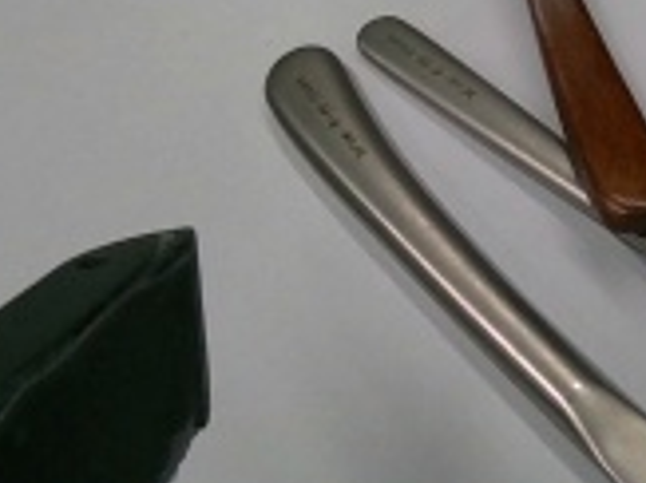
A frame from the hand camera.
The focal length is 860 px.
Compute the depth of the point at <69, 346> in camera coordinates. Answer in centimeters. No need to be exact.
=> 7 centimeters
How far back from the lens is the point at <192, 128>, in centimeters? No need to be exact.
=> 20 centimeters
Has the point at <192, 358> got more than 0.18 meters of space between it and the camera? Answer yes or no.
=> no
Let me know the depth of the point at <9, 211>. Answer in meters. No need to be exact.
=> 0.20 meters
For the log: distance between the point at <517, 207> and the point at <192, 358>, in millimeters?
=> 91 millimeters
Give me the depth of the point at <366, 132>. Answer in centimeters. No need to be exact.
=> 18 centimeters
